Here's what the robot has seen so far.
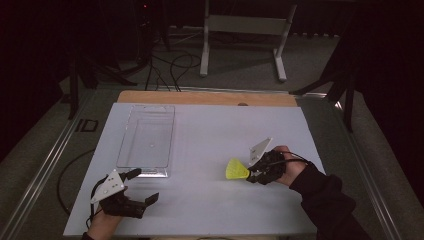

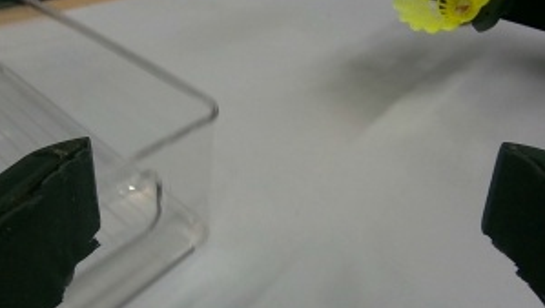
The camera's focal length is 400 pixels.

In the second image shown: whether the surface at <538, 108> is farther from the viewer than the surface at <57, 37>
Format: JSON {"estimate": true}
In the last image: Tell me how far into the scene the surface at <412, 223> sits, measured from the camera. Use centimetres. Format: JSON {"estimate_cm": 23.0}
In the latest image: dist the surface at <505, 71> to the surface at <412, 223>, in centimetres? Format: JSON {"estimate_cm": 27.2}
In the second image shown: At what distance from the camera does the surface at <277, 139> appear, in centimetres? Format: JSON {"estimate_cm": 27.3}
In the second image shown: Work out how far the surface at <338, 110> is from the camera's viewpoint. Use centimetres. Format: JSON {"estimate_cm": 31.3}
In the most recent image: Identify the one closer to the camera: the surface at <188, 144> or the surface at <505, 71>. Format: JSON {"estimate": "surface at <188, 144>"}
